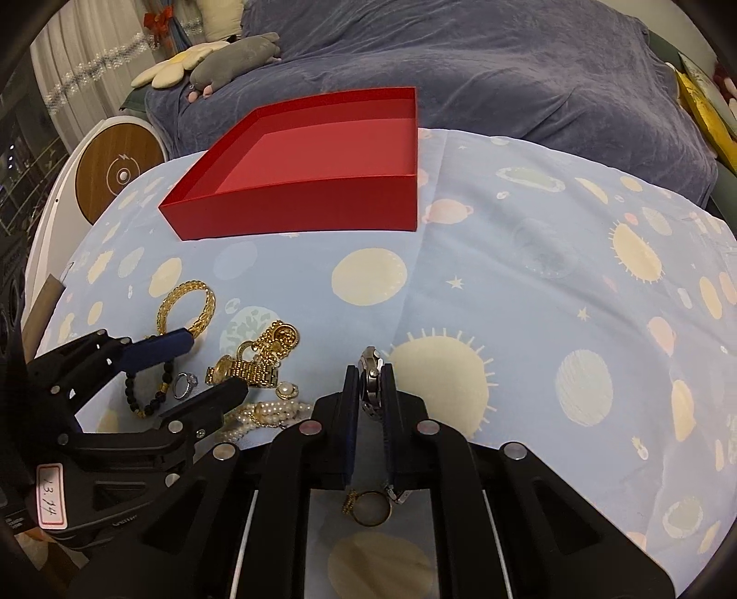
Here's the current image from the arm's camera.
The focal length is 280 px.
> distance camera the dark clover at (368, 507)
I'd say 11.2 cm.
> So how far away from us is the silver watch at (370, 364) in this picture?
I'd estimate 12.1 cm.
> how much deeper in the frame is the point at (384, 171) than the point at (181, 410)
The gap is 16.0 cm.
